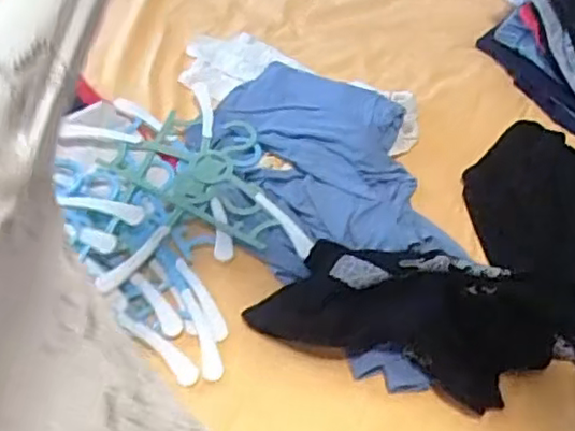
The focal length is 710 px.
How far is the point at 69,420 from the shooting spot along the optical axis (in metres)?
0.398

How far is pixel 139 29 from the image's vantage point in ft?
3.683

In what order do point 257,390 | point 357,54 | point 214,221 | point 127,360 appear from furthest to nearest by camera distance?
point 357,54 → point 214,221 → point 257,390 → point 127,360

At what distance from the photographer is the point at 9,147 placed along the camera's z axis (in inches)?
11.02

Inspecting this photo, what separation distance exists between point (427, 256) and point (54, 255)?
52.3 cm

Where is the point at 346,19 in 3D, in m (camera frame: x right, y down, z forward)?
(0.099, -0.327, 1.156)

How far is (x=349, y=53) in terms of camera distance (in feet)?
3.601

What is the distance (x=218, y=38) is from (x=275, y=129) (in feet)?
0.817

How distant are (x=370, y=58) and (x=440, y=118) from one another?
168 mm

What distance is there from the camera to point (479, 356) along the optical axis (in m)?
0.772

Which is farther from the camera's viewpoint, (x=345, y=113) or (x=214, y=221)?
(x=345, y=113)

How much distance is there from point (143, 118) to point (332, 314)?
0.384 meters

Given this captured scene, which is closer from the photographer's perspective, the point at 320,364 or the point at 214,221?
the point at 320,364

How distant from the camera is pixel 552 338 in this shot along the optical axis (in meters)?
0.778

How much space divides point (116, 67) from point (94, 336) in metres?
0.711

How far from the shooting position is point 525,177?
943 millimetres

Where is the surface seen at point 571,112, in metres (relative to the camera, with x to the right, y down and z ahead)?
(0.429, -0.156, 1.033)

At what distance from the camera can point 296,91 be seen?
99.8 centimetres

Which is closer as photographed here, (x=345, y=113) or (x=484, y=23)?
(x=345, y=113)

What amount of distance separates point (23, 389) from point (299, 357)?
17.32 inches

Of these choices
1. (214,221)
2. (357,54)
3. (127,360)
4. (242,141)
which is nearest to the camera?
(127,360)

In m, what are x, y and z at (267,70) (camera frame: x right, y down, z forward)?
(-0.030, -0.217, 1.046)

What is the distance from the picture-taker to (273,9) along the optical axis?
1.193 m
